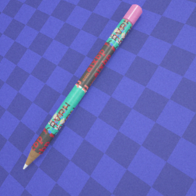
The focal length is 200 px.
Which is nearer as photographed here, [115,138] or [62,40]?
[115,138]

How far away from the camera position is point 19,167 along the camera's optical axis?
0.473ft

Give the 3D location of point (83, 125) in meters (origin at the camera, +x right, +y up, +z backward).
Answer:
(-0.010, -0.019, -0.139)

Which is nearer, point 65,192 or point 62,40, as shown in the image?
point 65,192

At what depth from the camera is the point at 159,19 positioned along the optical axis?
14.3cm

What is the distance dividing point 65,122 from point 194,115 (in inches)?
3.28

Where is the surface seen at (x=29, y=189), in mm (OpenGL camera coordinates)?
(-46, -62, -138)

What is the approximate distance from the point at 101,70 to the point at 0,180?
10.6cm

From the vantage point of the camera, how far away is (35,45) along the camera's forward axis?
16.8 cm

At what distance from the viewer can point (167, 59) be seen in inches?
5.27

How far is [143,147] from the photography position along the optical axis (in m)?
0.124

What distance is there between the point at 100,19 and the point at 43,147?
103 mm

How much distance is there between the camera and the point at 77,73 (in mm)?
150

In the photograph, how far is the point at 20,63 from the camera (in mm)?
168

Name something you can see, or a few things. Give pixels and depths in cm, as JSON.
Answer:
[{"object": "pen", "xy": [84, 83], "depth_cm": 13.7}]

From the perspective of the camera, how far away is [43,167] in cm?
13.9

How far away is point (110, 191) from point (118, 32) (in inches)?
4.02

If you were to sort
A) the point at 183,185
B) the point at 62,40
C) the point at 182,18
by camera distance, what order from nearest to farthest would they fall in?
the point at 183,185 < the point at 182,18 < the point at 62,40
